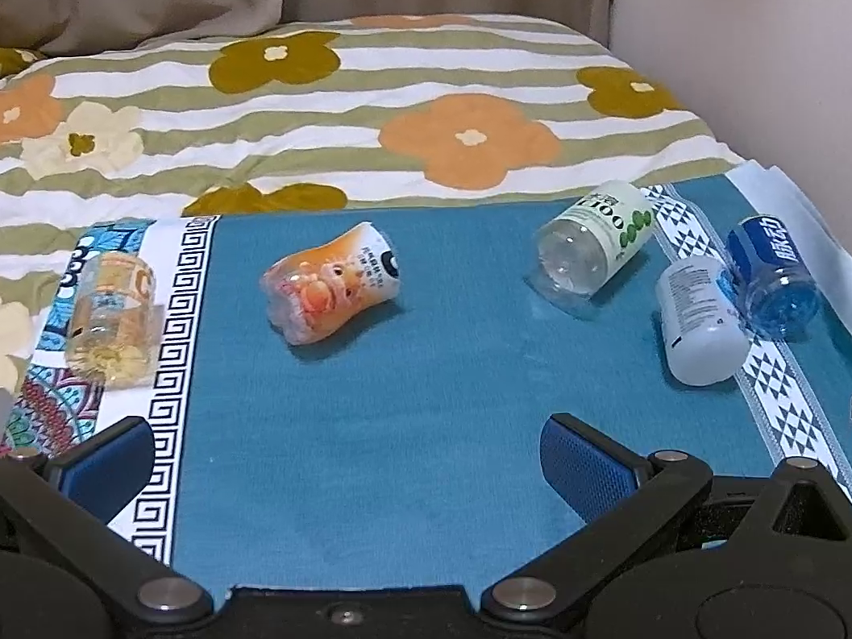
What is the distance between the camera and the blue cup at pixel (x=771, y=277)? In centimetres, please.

36.7 cm

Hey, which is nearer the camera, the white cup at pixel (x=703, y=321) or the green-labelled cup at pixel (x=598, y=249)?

the white cup

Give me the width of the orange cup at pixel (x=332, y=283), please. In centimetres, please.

5.5 cm

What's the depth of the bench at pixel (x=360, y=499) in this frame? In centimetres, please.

32.9 cm

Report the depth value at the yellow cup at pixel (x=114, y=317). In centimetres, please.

36.3 cm

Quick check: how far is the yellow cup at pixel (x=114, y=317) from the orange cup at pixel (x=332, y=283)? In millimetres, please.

142 mm

